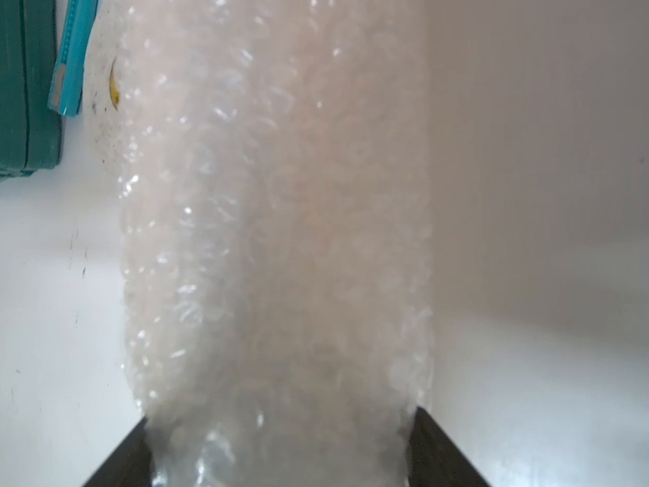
the point at column 594, row 88 vs the point at column 33, row 271, which is further away
A: the point at column 33, row 271 B: the point at column 594, row 88
A: the point at column 33, row 271
distance from camera to the point at column 511, row 310?
A: 0.46 meters B: 0.13 meters C: 0.20 meters D: 0.30 meters
B: 0.13 meters
What distance separates the point at column 104, row 76 from the camera?
A: 0.44 meters B: 0.15 meters C: 0.22 meters D: 0.31 meters
C: 0.22 meters
